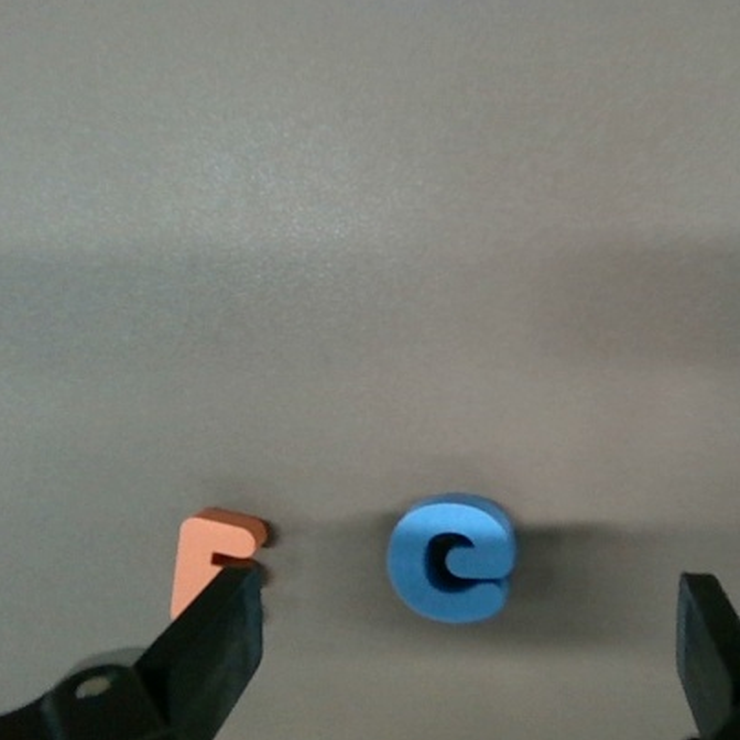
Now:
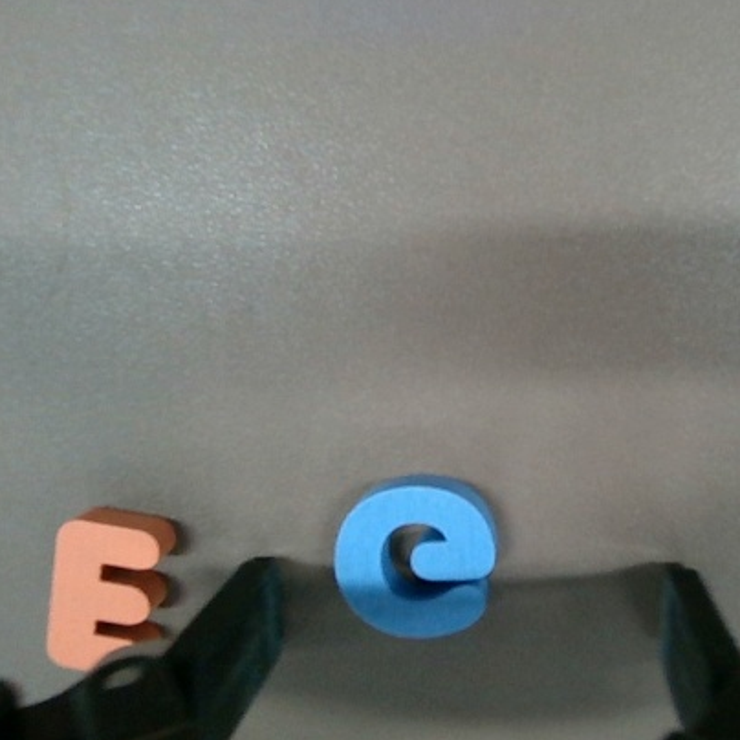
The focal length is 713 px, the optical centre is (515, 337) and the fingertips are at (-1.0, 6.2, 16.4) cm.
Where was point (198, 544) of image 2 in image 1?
[284, 540]
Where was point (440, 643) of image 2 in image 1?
[470, 624]
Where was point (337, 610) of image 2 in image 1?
[390, 594]
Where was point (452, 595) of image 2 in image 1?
[478, 589]
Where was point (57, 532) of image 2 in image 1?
[180, 526]
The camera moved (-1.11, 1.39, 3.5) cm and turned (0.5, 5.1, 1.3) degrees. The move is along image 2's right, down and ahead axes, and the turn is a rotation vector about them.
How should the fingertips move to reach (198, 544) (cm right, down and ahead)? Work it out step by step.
In image 1: (284, 540)
Lens distortion: small
Corrected for the turn = (284, 540) rotated by (-0.5, -5.1, -1.3) degrees = (216, 560)
Disparity in x = 216 - 198 = 18 px
Pixels from centre = 216 - 515 = -299 px
Depth = (focal length * move right - pixels from centre * move ahead) / disparity = (713 * (-1.11) - (-299) * 3.5) / 18 = (-791.43 - (-1046.5)) / 18 = 255.07 / 18 = 14.2 cm
Right of the camera = (x - centre x) * depth / focal length = (198 - 515) * 14.2 / 713 = -6.3 cm
Down from the camera = (y - centre y) * depth / focal length = (544 - 337) * 14.2 / 713 = 4.1 cm
Offset = (right, down, depth) - fingertips = (-6.3, 4.1, 14.2) - (-1.0, 6.2, 16.4) = (-5.3, -2.1, -2.2) cm
Between the fingers? no
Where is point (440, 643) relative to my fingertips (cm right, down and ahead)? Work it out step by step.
In image 1: (470, 624)
Lens distortion: small
Corrected for the turn = (470, 624) rotated by (-0.5, -5.1, -1.3) degrees = (412, 636)
Disparity in x = 412 - 440 = -28 px
Pixels from centre = 412 - 515 = -103 px
Depth = (focal length * move right - pixels from centre * move ahead) / disparity = (713 * (-1.11) - (-103) * 3.5) / (-28) = (-791.43 - (-360.5)) / (-28) = -430.93 / (-28) = 15.4 cm
Right of the camera = (x - centre x) * depth / focal length = (440 - 515) * 15.4 / 713 = -1.6 cm
Down from the camera = (y - centre y) * depth / focal length = (643 - 337) * 15.4 / 713 = 6.6 cm
Offset = (right, down, depth) - fingertips = (-1.6, 6.6, 15.4) - (-1.0, 6.2, 16.4) = (-0.6, 0.4, -1.0) cm
Between the fingers? yes
